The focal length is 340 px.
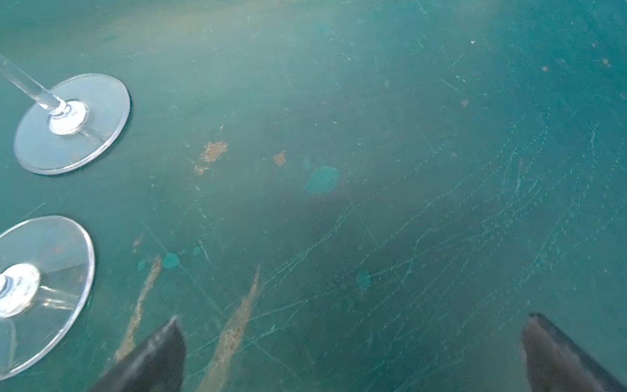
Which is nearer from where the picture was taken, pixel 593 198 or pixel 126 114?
pixel 593 198

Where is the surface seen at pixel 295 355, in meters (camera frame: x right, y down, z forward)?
(-0.007, 0.064, 0.162)

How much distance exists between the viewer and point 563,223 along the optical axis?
0.16m

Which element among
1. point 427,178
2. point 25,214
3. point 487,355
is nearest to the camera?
point 487,355

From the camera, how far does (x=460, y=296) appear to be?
0.16 m

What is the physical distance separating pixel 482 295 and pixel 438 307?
22 millimetres

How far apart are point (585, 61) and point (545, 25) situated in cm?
3.6

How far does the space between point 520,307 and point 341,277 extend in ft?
0.27

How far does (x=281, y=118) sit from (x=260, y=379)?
0.13 meters

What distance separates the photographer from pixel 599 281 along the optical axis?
0.498 ft

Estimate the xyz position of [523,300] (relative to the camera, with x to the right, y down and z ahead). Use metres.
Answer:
(0.097, 0.044, 0.154)

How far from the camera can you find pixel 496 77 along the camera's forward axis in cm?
19.6

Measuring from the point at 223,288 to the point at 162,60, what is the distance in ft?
0.52

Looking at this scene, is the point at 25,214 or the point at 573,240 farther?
the point at 25,214

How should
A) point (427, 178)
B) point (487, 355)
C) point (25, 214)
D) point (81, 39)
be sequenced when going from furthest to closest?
point (81, 39) > point (25, 214) > point (427, 178) > point (487, 355)

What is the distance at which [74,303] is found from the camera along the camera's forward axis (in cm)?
18.5

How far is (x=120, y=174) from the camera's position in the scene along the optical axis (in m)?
0.21

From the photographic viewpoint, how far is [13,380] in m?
0.18

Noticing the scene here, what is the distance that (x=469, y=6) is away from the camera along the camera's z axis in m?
0.22

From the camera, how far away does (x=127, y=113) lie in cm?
22.6

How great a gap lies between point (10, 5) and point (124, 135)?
0.19 metres

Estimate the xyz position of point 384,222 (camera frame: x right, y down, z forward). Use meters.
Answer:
(0.038, 0.012, 0.176)

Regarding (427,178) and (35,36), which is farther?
(35,36)
